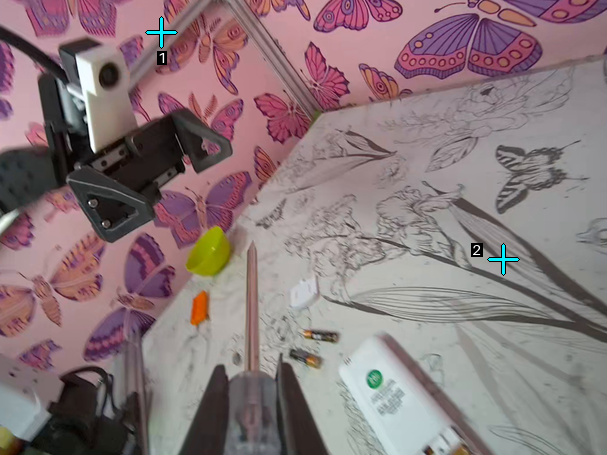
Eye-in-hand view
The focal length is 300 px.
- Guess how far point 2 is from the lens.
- 12.3 in
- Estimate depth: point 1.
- 23.9 in
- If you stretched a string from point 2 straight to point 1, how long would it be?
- 28.3 in
